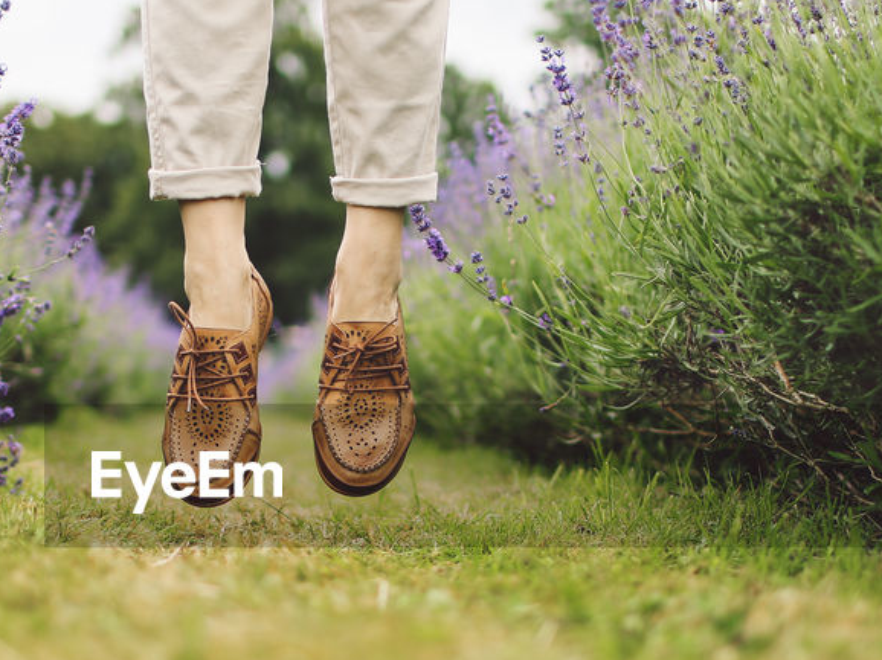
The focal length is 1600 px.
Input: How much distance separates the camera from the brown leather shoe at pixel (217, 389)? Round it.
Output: 1.61 m.
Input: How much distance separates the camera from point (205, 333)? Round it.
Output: 1.61 m.
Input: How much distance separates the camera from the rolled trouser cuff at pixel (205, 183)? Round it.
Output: 1.60 m.
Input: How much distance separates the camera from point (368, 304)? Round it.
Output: 1.65 m.
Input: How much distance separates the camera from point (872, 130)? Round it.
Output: 1.34 m.
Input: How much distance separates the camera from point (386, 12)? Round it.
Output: 1.63 m.
